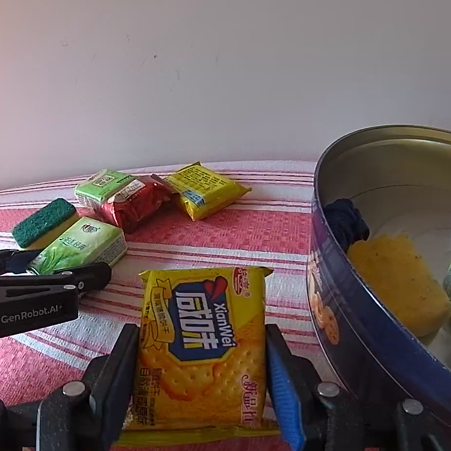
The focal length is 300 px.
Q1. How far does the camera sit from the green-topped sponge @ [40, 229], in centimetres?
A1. It's roughly 25.0 centimetres from the lens.

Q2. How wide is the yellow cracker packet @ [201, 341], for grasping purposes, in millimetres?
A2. Something like 45 millimetres.

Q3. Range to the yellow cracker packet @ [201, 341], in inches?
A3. 4.1 inches, roughly.

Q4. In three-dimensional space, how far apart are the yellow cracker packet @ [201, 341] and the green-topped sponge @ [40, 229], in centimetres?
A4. 21.4 centimetres

